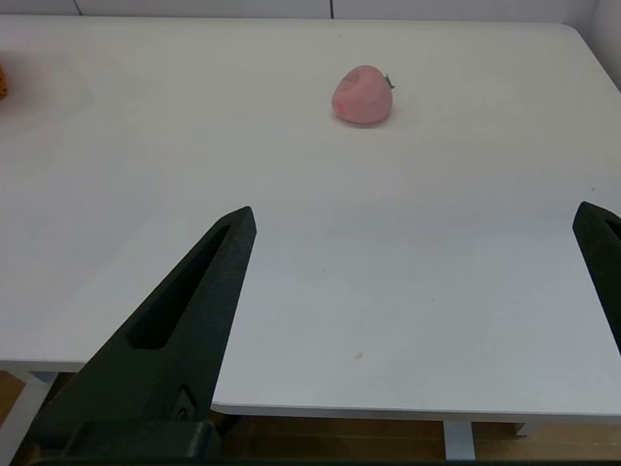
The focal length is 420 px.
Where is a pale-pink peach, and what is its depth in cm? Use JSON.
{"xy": [361, 99], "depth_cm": 39.7}
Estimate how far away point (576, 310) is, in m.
0.278
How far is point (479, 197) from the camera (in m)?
0.348
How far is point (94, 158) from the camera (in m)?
0.370
